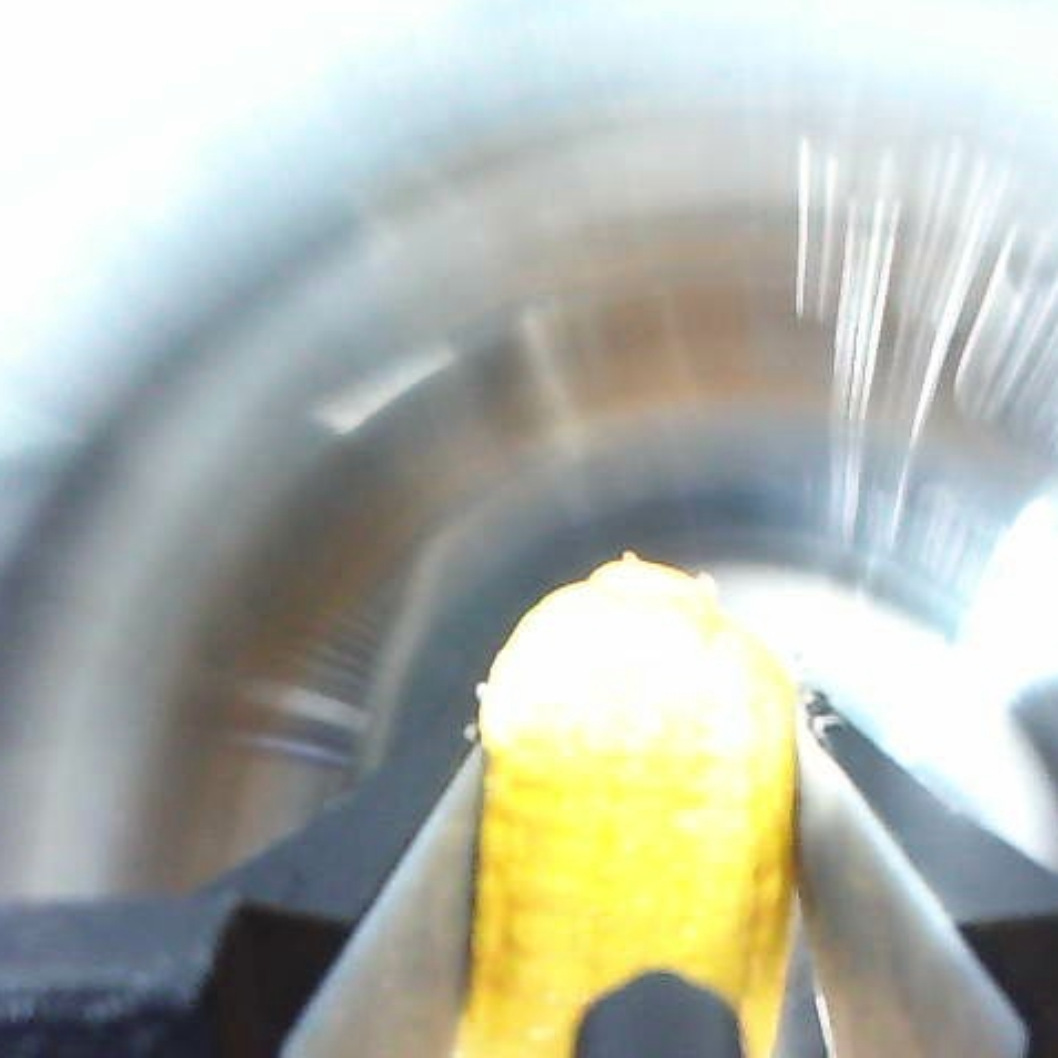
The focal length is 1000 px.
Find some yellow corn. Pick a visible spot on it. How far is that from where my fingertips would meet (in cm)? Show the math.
Where the fingertips would meet: pixel (642, 715), depth ~ 13.4 cm
Yellow corn: pixel (637, 715), depth ~ 10.4 cm
Forward = object depth - fingertip depth = 10.4 - 13.4 = -3.0 cm
Right of the fingertips ~ 0.0 cm
Down from the fingertips ~ -0.6 cm
Straight-line distance = sqrt(forward**2 + right**2 + down**2) = sqrt((-3.0)**2 + 0.0**2 + (-0.6)**2) = 3.1 cm
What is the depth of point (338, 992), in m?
0.09
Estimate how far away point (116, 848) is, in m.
0.16
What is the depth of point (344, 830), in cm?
9.2
